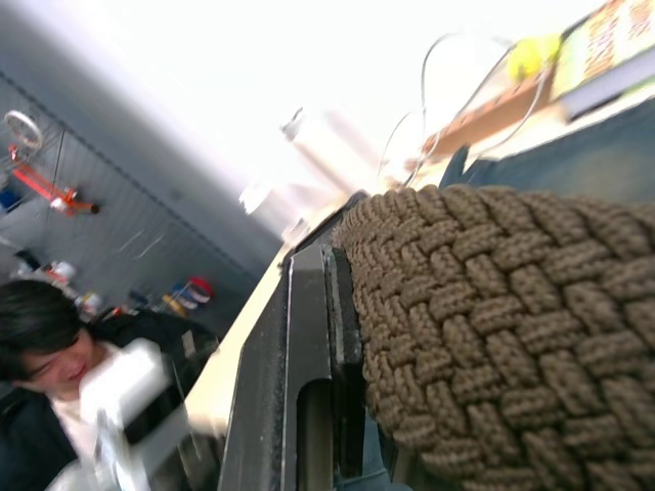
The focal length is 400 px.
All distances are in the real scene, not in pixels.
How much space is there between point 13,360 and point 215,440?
859 millimetres

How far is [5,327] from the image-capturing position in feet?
2.66

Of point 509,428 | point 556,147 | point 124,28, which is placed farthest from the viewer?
point 124,28

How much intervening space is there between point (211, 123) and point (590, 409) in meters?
0.96

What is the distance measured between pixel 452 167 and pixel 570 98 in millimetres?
158

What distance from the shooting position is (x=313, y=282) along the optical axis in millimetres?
70

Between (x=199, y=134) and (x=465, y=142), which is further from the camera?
(x=199, y=134)

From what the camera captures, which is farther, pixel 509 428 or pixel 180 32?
pixel 180 32

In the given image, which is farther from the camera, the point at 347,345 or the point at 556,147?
the point at 556,147

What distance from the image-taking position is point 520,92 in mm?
498

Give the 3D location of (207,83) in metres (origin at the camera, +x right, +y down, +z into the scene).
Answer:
(-0.256, -0.339, 0.840)

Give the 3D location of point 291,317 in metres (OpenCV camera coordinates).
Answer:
(-0.006, 0.012, 0.064)

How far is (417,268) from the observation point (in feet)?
0.20

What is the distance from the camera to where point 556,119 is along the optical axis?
45.3 centimetres

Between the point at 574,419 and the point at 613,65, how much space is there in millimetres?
447

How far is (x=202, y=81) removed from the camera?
0.84 metres

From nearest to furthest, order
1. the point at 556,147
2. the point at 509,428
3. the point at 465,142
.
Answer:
the point at 509,428 → the point at 556,147 → the point at 465,142

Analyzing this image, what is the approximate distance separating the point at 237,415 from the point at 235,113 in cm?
87.2

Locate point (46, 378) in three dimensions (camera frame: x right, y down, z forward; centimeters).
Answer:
(-60.6, 29.2, 84.4)

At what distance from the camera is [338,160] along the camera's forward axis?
766 mm

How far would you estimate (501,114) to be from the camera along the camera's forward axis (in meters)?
0.52

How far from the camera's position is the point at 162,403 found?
8.60 inches

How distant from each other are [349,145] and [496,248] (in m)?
0.74
